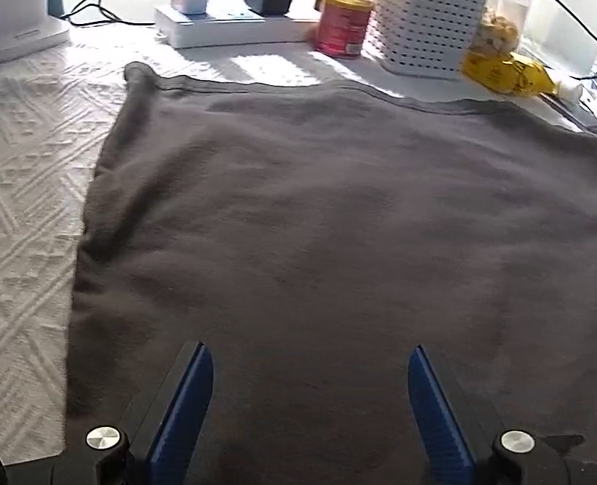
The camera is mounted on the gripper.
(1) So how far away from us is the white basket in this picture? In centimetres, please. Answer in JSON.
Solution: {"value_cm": 39.0}
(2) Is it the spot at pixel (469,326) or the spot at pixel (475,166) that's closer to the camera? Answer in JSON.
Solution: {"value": "spot at pixel (469,326)"}
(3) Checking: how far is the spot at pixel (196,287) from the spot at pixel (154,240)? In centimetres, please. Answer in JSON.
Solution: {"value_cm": 3.4}
